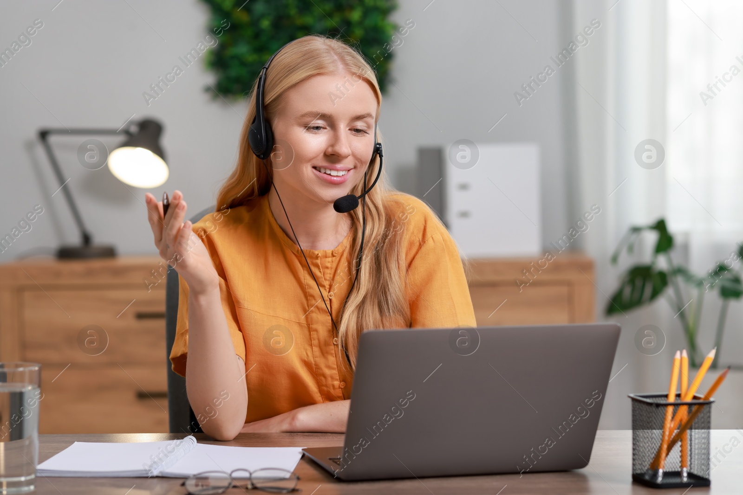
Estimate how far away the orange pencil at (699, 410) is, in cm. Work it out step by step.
Opposite edges: (728, 368), (667, 449)
True span across the view ≈ 13.1 cm
Span in pixels = √((728 - 667)² + (449 - 368)²) = 101 px
Focal length ≈ 1960 px
Depth = focal length × true span / span in pixels = 1960 × 13.1 / 101 = 254.2 cm
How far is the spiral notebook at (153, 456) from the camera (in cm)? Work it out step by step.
Opposite edges: (38, 465), (301, 453)
True span across the view ≈ 35.2 cm
Span in pixels = √((301 - 38)² + (465 - 453)²) = 263 px
Depth = focal length × true span / span in pixels = 1960 × 35.2 / 263 = 262.3 cm
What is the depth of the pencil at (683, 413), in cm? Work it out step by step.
Opposite edges: (714, 348), (653, 469)
True span across the view ≈ 17.7 cm
Span in pixels = √((714 - 653)² + (469 - 348)²) = 136 px
Depth = focal length × true span / span in pixels = 1960 × 17.7 / 136 = 255.1 cm
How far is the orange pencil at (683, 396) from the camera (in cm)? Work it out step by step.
Opposite edges: (684, 349), (684, 481)
True span across the view ≈ 17.0 cm
Span in pixels = 481 - 349 = 132 px
Depth = focal length × true span / span in pixels = 1960 × 17.0 / 132 = 252.4 cm
